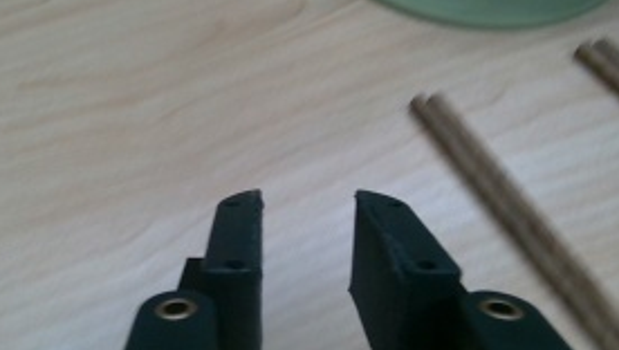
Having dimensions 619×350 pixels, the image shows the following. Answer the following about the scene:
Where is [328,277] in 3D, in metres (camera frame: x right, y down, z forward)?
(0.006, 0.035, 0.167)

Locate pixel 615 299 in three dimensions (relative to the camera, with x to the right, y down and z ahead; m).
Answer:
(0.099, 0.041, 0.167)

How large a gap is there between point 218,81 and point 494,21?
130 mm

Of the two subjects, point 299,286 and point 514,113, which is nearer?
point 299,286

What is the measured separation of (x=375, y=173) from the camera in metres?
0.19

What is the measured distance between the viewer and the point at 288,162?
19.3 centimetres

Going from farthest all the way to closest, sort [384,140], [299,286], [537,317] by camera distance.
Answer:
[384,140] → [299,286] → [537,317]

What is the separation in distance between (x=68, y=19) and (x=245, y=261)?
8.48 inches

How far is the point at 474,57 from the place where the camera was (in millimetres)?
230

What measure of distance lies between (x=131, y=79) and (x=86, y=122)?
0.03 m

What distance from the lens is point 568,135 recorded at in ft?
0.68

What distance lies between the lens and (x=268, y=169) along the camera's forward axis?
19.1 cm

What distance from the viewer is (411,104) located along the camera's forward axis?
0.697 ft

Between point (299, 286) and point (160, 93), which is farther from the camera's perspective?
point (160, 93)

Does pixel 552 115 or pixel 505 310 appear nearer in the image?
pixel 505 310

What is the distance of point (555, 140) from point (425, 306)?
0.15 metres

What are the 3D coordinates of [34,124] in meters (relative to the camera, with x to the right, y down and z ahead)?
(-0.118, -0.022, 0.200)

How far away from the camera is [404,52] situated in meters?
0.23

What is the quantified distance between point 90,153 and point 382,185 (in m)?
0.12

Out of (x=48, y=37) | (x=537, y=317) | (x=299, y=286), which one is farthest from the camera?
(x=48, y=37)

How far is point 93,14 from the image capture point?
0.24 metres

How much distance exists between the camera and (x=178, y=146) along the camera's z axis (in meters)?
0.20

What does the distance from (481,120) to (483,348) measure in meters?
0.16
